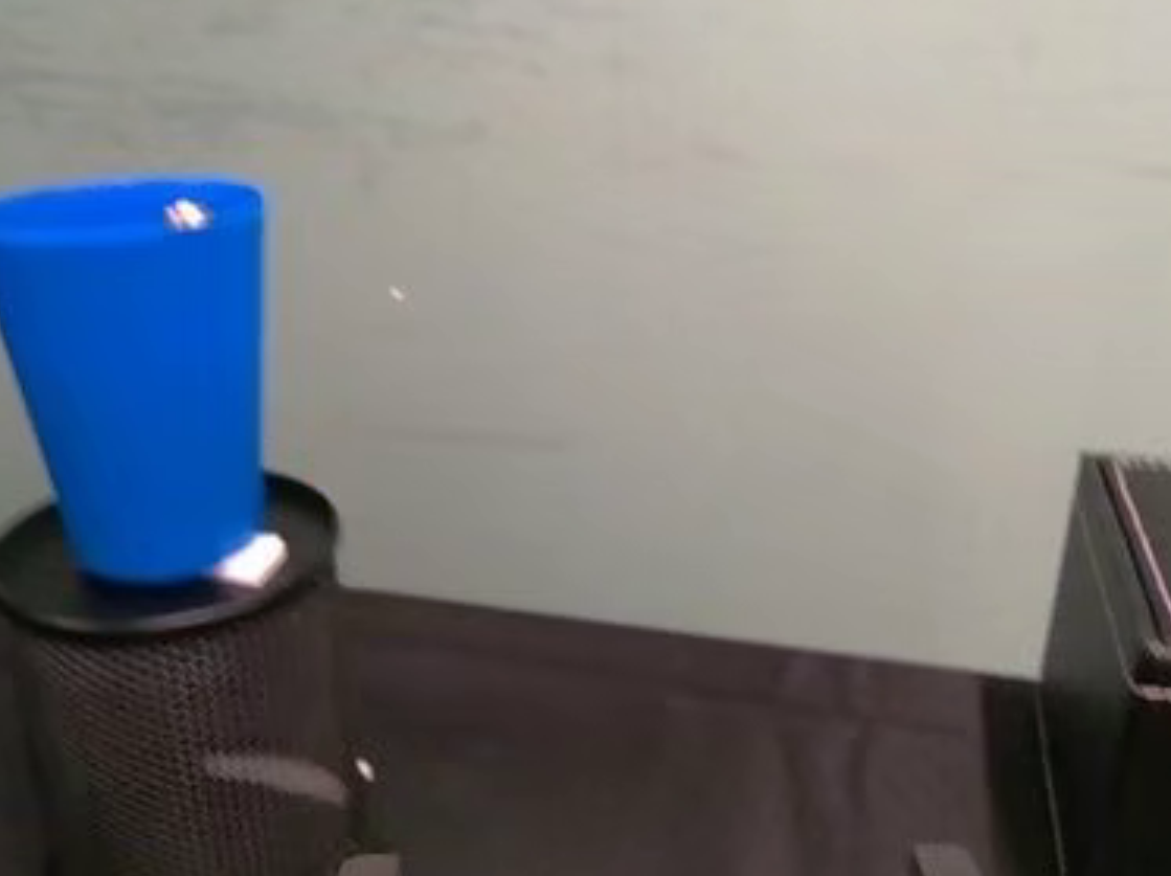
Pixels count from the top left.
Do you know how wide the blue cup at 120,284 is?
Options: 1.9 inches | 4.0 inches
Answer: 1.9 inches
